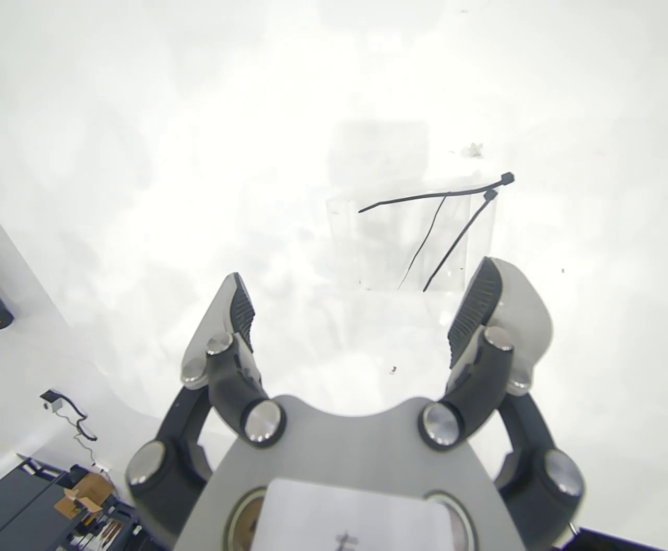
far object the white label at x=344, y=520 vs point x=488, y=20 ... Point x=488, y=20
